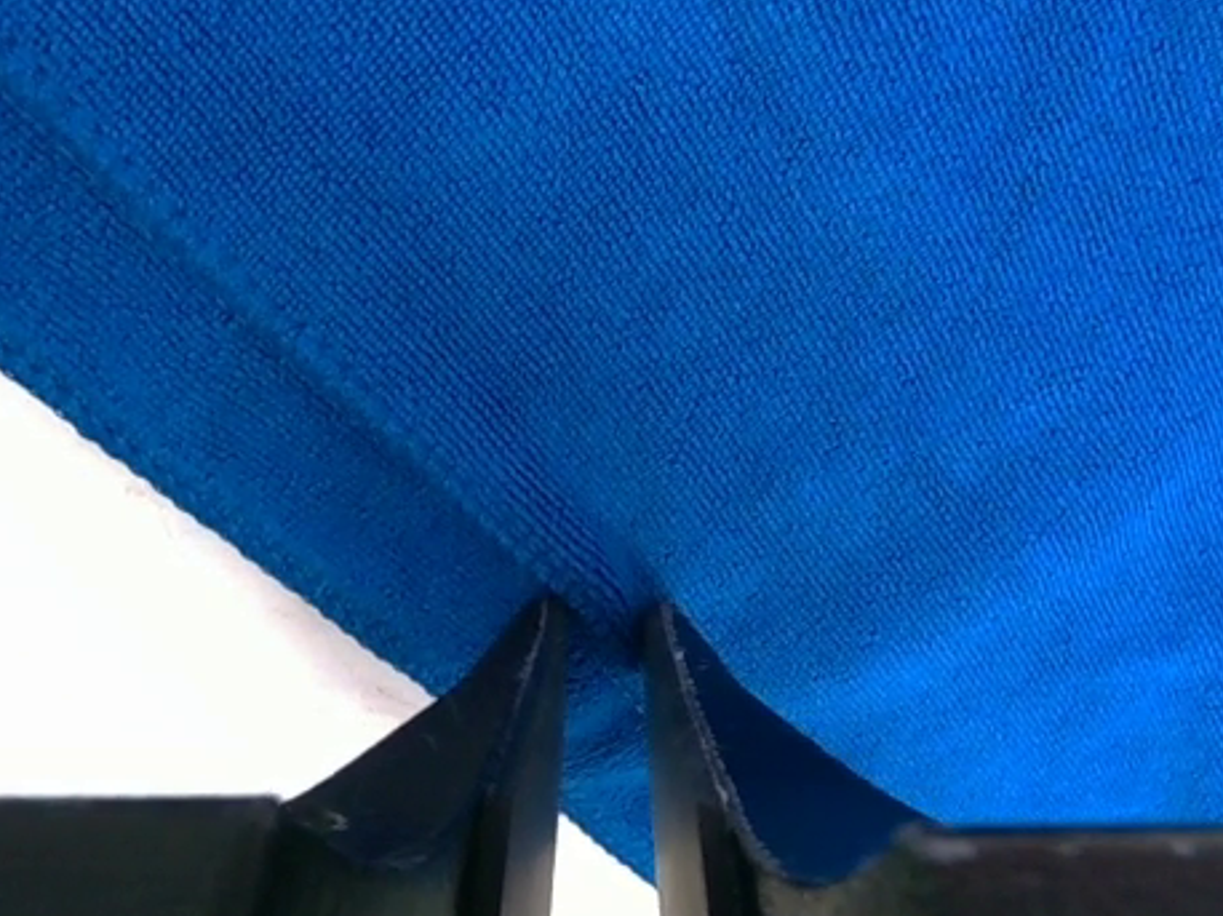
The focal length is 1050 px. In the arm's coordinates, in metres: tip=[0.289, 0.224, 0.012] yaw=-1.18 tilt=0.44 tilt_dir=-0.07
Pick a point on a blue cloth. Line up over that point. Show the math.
Blue cloth: pixel (890, 252)
Spot straight below the gripper: (600, 619)
Error right in the picture: about 0.037 m
Error up in the picture: about 0.052 m
Picture right, in the arm's axes = (cos(yaw), sin(yaw)) = (cos(-1.18), sin(-1.18)) = (0.381, -0.925)
Picture up, in the arm's axes = (-sin(yaw), cos(yaw)) = (0.925, 0.381)
Move = error right * picture right + error up * picture up = 0.037 * (0.381, -0.925) + 0.052 * (0.925, 0.381) = (0.062, -0.014) m
New position = tip + move = (0.289, 0.224) + (0.062, -0.014) = (0.351, 0.210) m
Length of the move = sqrt(0.062^2 + (-0.014)^2) = 0.064 m
Lined up already (within 0.02 m)? 0.064 >= 0.02, so no
